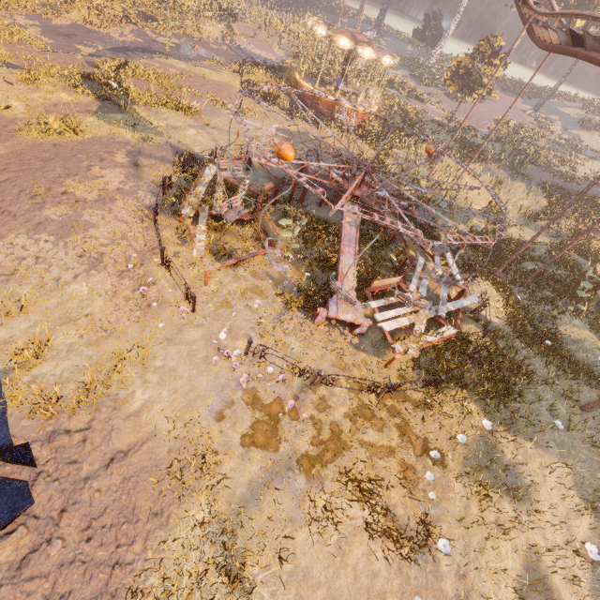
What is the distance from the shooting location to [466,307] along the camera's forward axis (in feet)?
45.7

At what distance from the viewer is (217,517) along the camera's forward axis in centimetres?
574

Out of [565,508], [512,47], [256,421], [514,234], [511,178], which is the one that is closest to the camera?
[256,421]

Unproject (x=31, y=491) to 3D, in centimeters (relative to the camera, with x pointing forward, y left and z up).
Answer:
(542, 485, -346)

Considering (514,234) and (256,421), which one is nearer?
(256,421)

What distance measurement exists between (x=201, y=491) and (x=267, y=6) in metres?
73.5

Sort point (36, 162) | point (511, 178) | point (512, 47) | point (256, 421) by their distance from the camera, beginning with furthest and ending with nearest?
point (511, 178) > point (512, 47) > point (36, 162) > point (256, 421)

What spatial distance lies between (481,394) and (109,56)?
95.9 ft

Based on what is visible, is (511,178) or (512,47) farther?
(511,178)

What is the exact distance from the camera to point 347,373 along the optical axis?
8.82m

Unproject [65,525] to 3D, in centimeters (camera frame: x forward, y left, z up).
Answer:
(526, 412, -395)

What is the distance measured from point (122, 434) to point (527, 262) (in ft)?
69.1

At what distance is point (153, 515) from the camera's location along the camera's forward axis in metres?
5.71

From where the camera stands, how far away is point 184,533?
222 inches

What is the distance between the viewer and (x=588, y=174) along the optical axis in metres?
29.5

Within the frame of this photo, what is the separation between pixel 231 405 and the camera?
7.17 meters

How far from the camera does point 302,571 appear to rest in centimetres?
561

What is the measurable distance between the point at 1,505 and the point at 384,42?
7443cm

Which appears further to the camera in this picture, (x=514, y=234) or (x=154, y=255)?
(x=514, y=234)

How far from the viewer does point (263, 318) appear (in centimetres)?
904

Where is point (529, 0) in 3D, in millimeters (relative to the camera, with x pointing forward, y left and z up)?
(16281, -12440, 16256)

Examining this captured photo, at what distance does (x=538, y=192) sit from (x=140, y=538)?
3319 centimetres

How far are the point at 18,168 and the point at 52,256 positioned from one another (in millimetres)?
4908
